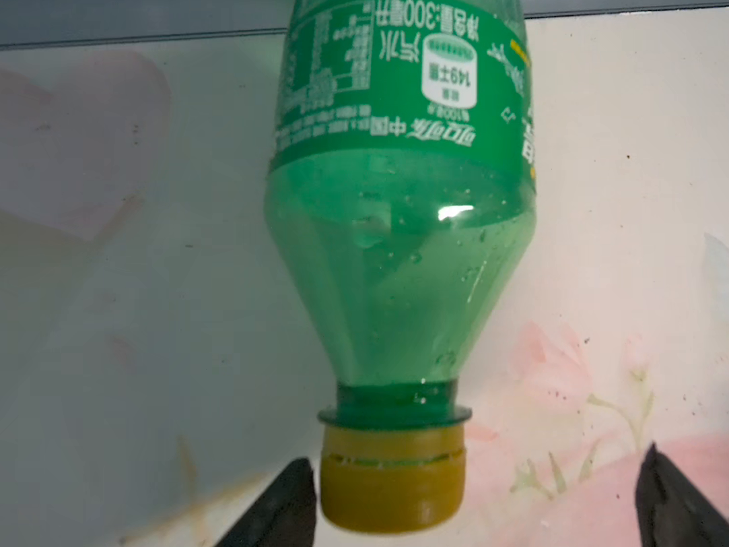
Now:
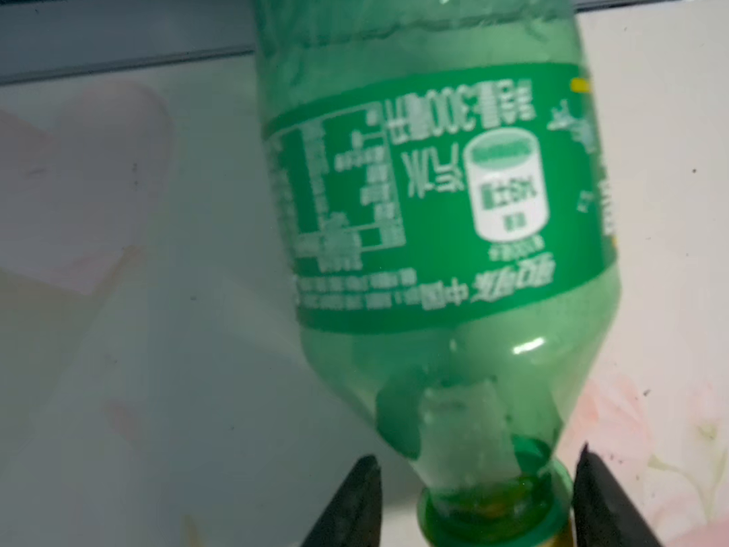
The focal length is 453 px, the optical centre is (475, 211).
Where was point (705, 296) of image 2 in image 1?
[637, 262]
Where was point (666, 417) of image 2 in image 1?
[602, 363]
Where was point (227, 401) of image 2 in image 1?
[216, 340]
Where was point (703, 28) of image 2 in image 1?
[637, 38]
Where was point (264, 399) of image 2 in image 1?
[250, 339]
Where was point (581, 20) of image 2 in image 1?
[532, 24]
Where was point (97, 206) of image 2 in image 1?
[97, 164]
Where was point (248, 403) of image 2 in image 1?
[236, 342]
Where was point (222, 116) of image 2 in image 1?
[214, 90]
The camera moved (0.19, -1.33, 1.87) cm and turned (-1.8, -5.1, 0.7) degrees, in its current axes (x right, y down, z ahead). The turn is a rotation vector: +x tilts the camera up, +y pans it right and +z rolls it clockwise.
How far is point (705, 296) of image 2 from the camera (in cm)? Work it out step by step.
In image 1: (637, 262)
Lens distortion: small
Without the rotation = (637, 262) rotated by (1.8, 5.1, -0.7) degrees = (684, 247)
Parallax in y = 247 - 296 = -49 px
Pixels from centre = 247 - 211 = 36 px
Depth = (focal length * move down - pixels from centre * move ahead) / parallax = (453 * (-1.33) - 36 * 1.87) / (-49) = (-602.49 - 67.32) / (-49) = -669.81 / (-49) = 13.7 cm
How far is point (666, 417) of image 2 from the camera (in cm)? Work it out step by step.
In image 1: (602, 363)
Lens distortion: small, but non-square pixels can throw off triangulation
Depth by eye ≈ 13.2 cm
